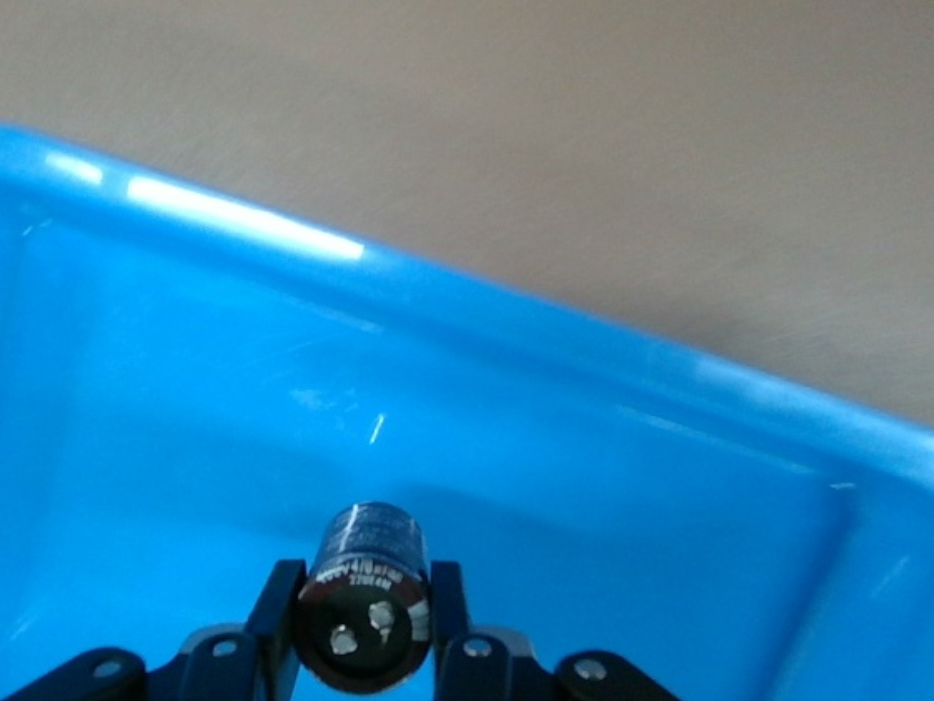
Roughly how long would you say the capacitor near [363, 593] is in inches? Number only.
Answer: 2
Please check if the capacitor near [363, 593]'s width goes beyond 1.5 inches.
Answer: nope
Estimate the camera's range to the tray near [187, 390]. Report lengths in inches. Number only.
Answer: 8
